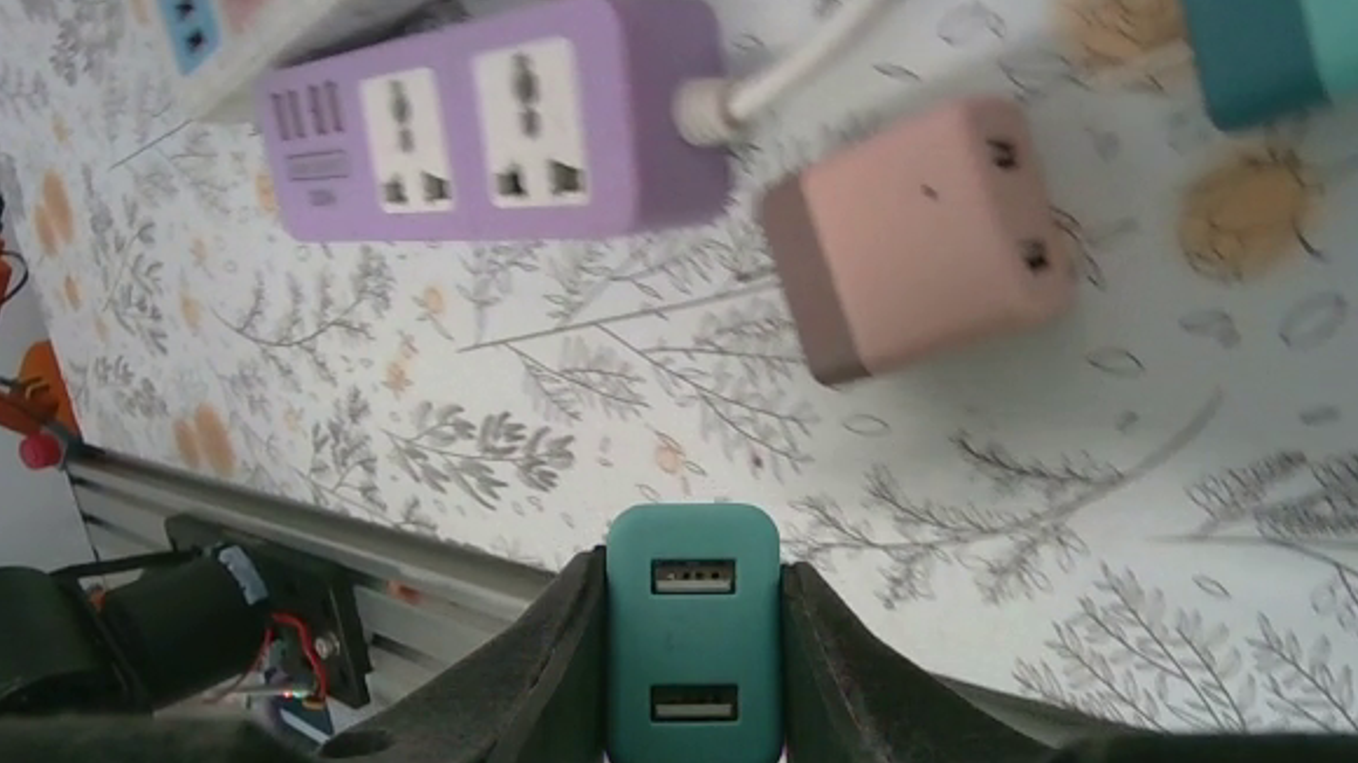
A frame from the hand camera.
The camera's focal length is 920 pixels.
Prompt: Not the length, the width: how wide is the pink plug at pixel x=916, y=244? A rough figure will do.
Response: 2 in

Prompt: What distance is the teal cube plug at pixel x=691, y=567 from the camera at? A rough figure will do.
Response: 5 in

